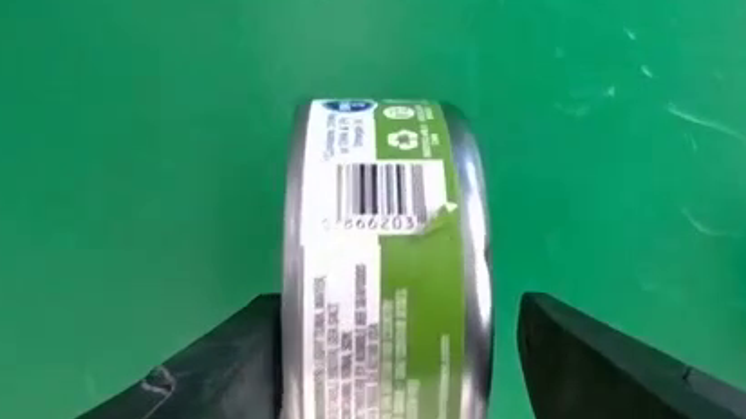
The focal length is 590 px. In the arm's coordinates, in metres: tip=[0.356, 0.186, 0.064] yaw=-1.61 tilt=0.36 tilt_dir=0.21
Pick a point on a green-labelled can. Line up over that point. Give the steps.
Green-labelled can: pixel (387, 293)
Spot straight below the gripper: (416, 323)
Error right in the image ≈ -0.004 m
Error up in the image ≈ 0.008 m
Image right, in the arm's axes = (cos(yaw), sin(yaw)) = (cos(-1.61), sin(-1.61)) = (-0.039, -0.999)
Image up, in the arm's axes = (-sin(yaw), cos(yaw)) = (0.999, -0.039)
Move = error right × image right + error up × image up = -0.004 × (-0.039, -0.999) + 0.008 × (0.999, -0.039) = (0.008, 0.004) m
Goal = tip + move = (0.356, 0.186) + (0.008, 0.004) = (0.364, 0.190) m
Distance to move = √(0.008² + 0.004²) = 0.009 m
Lined up already (within 0.02 m)? 0.009 < 0.02, so yes
